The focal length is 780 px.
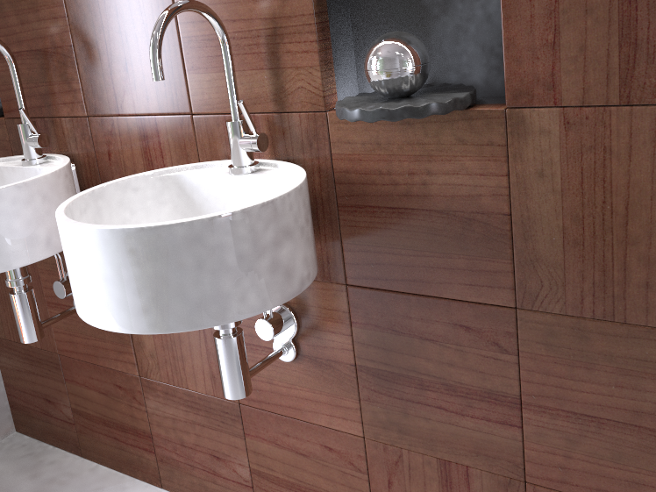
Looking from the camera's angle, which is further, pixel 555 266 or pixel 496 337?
pixel 496 337

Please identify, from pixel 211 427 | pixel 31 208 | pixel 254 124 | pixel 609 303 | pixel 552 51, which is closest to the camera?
pixel 552 51

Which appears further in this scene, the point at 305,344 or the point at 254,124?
the point at 305,344

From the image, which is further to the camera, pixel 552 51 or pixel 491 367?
pixel 491 367

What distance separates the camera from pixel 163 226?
108 cm

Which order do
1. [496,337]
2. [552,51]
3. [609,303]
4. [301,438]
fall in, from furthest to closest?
[301,438]
[496,337]
[609,303]
[552,51]

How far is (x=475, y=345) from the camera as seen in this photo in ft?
4.30

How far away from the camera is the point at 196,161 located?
5.02 ft

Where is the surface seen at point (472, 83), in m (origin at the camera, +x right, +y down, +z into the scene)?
(0.24, -0.27, 1.28)

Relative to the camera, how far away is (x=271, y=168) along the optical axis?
54.8 inches

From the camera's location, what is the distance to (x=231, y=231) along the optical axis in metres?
1.11

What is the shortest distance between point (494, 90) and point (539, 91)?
0.16 m

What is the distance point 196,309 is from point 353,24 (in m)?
0.59

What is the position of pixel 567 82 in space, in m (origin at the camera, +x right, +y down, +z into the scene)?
(0.33, -0.23, 1.08)

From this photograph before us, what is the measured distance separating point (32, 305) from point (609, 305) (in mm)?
1237

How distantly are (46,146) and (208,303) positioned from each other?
81cm

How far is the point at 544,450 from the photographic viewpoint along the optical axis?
1.30m

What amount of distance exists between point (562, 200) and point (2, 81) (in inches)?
52.6

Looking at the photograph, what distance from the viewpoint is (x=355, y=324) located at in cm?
144

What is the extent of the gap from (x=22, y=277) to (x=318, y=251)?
739 millimetres

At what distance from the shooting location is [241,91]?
141 cm

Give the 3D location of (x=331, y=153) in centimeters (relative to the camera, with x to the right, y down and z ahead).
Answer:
(1, -16, 134)

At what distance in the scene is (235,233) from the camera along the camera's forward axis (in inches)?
43.9
